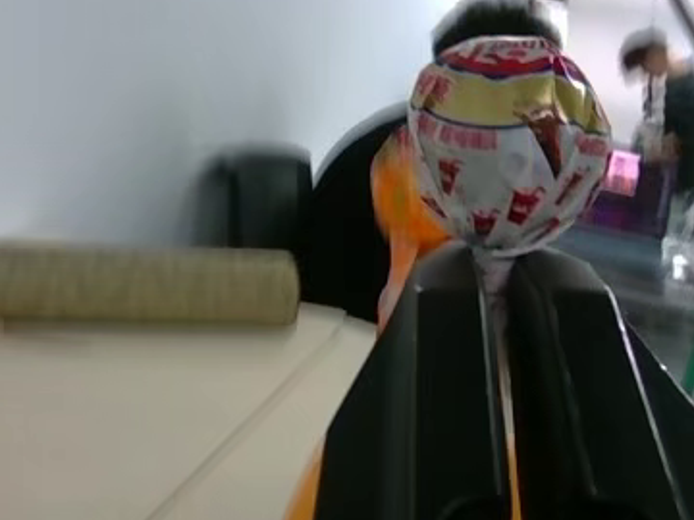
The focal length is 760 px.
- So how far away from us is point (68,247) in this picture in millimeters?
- 654 millimeters.
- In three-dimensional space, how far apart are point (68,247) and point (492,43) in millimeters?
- 610 millimeters.
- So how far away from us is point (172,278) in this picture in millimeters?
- 685 millimeters.
